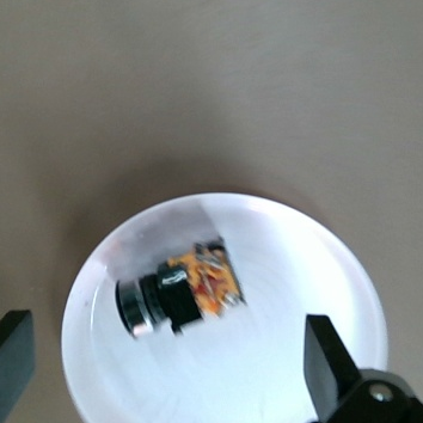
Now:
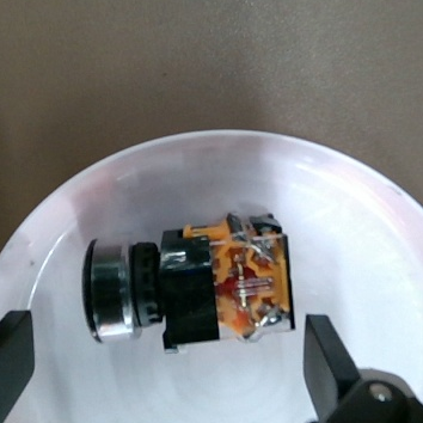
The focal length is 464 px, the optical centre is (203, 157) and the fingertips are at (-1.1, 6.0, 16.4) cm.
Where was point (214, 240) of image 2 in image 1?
[186, 263]
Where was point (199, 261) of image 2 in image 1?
[180, 278]
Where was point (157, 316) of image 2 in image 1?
[164, 315]
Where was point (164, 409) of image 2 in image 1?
[191, 373]
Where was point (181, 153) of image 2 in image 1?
[157, 216]
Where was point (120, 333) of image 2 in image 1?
[146, 331]
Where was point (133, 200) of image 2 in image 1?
[135, 250]
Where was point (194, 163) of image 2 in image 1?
[167, 219]
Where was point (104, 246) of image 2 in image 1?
[124, 283]
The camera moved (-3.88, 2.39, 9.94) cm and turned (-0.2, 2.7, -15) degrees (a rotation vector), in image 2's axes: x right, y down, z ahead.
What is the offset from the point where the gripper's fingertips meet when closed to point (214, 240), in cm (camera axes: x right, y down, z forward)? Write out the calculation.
In image 1: (186, 263)
Lens distortion: small
Without the rotation = (186, 263) rotated by (0.2, -2.7, 15) degrees = (138, 251)
Parallax in x = 138 - 214 = -76 px
Pixels from centre = 138 - 203 = -65 px
Depth = (focal length * move right - pixels from centre * move ahead) / parallax = (464 * (-3.88) - (-65) * 9.94) / (-76) = (-1800.32 - (-646.1)) / (-76) = -1154.22 / (-76) = 15.2 cm
Right of the camera = (x - centre x) * depth / focal length = (214 - 203) * 15.2 / 464 = 0.4 cm
Down from the camera = (y - centre y) * depth / focal length = (240 - 157) * 15.2 / 464 = 2.7 cm
Offset = (right, down, depth) - fingertips = (0.4, 2.7, 15.2) - (-1.1, 6.0, 16.4) = (1.5, -3.3, -1.2) cm
Between the fingers? no
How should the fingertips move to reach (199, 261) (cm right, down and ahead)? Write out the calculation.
In image 1: (180, 278)
Lens distortion: small
Without the rotation = (180, 278) rotated by (0.2, -2.7, 15) degrees = (128, 264)
Parallax in x = 128 - 199 = -71 px
Pixels from centre = 128 - 203 = -75 px
Depth = (focal length * move right - pixels from centre * move ahead) / parallax = (464 * (-3.88) - (-75) * 9.94) / (-71) = (-1800.32 - (-745.5)) / (-71) = -1054.82 / (-71) = 14.9 cm
Right of the camera = (x - centre x) * depth / focal length = (199 - 203) * 14.9 / 464 = -0.1 cm
Down from the camera = (y - centre y) * depth / focal length = (261 - 157) * 14.9 / 464 = 3.3 cm
Offset = (right, down, depth) - fingertips = (-0.1, 3.3, 14.9) - (-1.1, 6.0, 16.4) = (1.0, -2.7, -1.5) cm
Between the fingers? no
